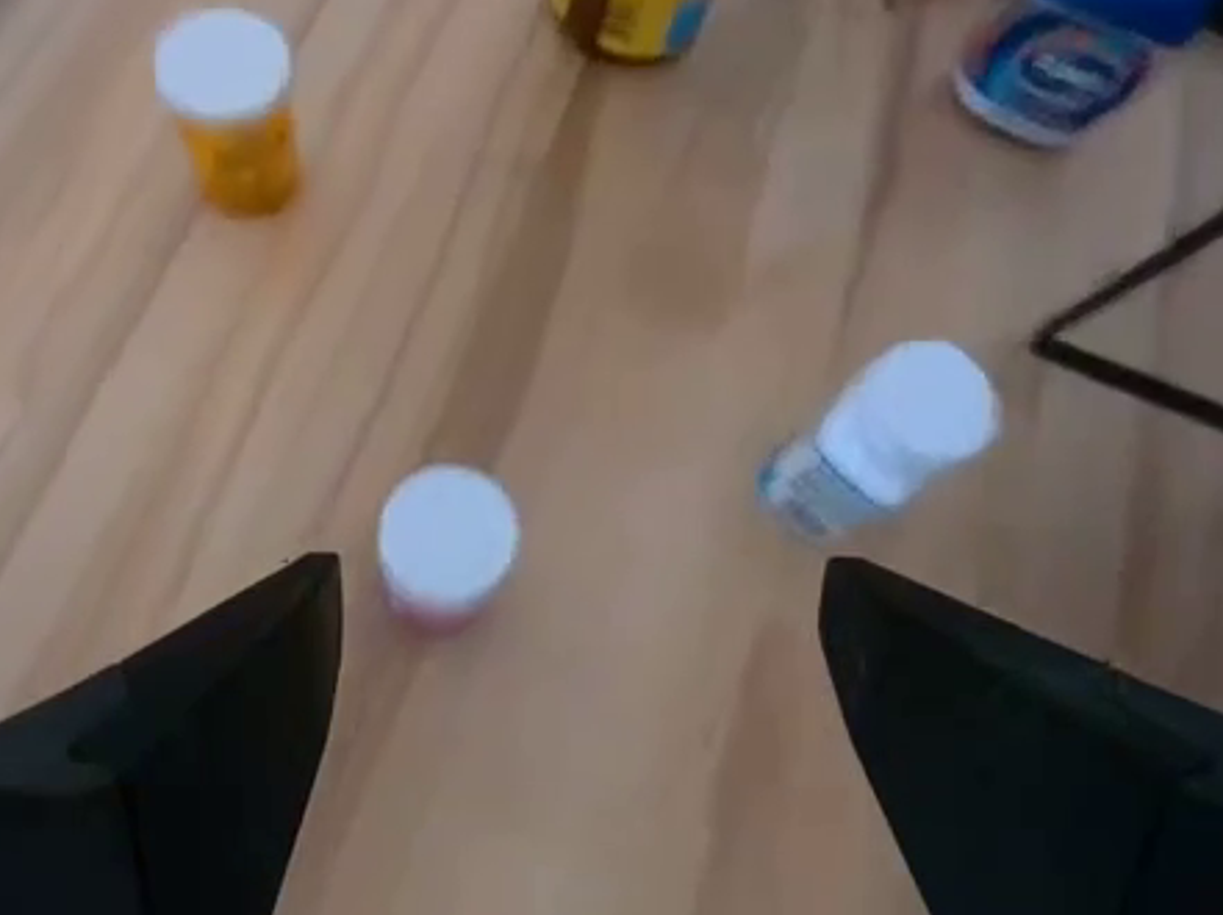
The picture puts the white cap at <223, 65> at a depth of 30.0 cm.
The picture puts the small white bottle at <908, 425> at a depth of 26.9 cm.
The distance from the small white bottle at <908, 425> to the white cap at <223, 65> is 25.0 cm.
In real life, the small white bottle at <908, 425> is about 8.7 cm long.
